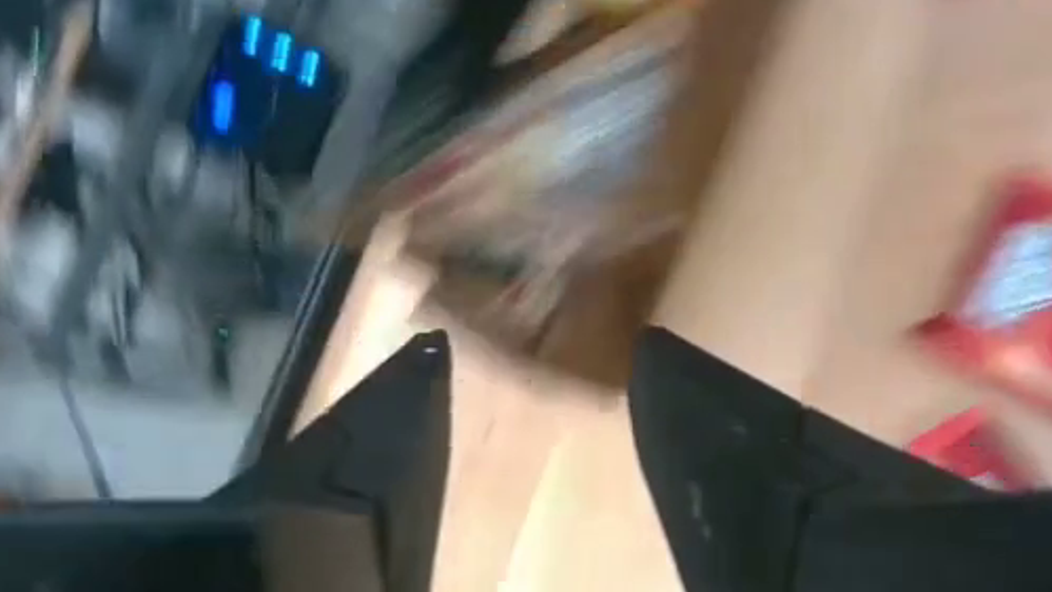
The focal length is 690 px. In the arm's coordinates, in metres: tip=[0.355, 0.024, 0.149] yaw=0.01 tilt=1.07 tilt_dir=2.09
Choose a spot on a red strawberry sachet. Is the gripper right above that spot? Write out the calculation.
Red strawberry sachet: at (1034, 331)
Spot straight below the gripper: (844, 474)
Error right in the image ≈ 0.060 m
Error up in the image ≈ 0.030 m
Image right, in the arm's axes = (cos(yaw), sin(yaw)) = (cos(0.01), sin(0.01)) = (1.000, 0.010)
Image up, in the arm's axes = (-sin(yaw), cos(yaw)) = (-0.010, 1.000)
Move = error right × image right + error up × image up = 0.060 × (1.000, 0.010) + 0.030 × (-0.010, 1.000) = (0.060, 0.031) m
Goal = tip + move = (0.355, 0.024) + (0.060, 0.031) = (0.415, 0.055) m
Distance to move = √(0.060² + 0.031²) = 0.068 m
Lined up (within 0.02 m)? 0.068 ≥ 0.02, so no
